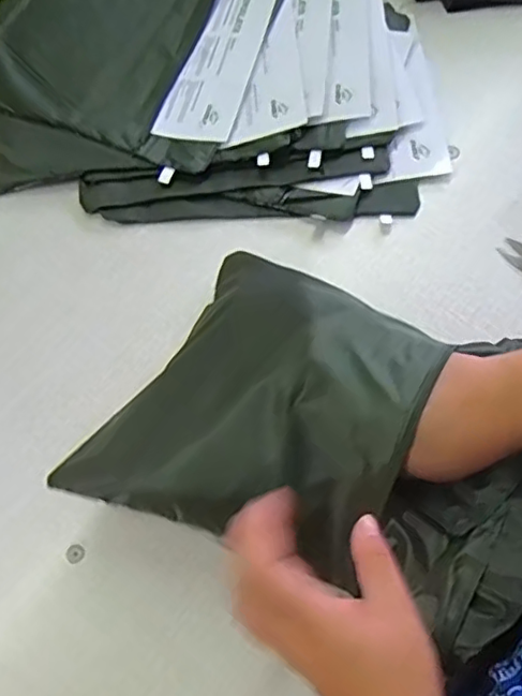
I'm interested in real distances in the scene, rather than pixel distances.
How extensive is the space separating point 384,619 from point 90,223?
0.45m

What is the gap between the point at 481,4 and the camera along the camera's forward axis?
686mm

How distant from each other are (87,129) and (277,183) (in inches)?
7.89

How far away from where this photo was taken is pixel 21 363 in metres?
0.56

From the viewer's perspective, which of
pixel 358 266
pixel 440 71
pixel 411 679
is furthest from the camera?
pixel 440 71

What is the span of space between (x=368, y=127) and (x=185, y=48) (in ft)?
0.71

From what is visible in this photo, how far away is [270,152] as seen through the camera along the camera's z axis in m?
0.60

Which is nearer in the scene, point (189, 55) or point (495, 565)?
point (495, 565)

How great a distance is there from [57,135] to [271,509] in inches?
18.36

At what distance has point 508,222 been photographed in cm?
57.7

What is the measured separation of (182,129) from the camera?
62.7 centimetres

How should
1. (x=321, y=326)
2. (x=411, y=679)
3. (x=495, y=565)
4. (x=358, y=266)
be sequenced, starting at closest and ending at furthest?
(x=411, y=679), (x=495, y=565), (x=321, y=326), (x=358, y=266)

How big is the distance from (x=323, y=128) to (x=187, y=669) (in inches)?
19.12

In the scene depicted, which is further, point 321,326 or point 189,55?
point 189,55

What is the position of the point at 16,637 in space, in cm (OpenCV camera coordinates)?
(-18.1, 21.5, 46.0)

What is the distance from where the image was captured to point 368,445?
1.221ft

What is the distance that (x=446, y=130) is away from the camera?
612 mm

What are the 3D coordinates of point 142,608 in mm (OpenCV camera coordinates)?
(-89, 196, 463)

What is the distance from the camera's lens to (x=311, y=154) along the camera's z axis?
601mm

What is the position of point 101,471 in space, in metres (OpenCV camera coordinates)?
(-0.105, 0.082, 0.413)

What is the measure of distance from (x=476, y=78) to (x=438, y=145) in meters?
0.09

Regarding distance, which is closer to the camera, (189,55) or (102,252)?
(102,252)

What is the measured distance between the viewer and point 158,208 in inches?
23.64
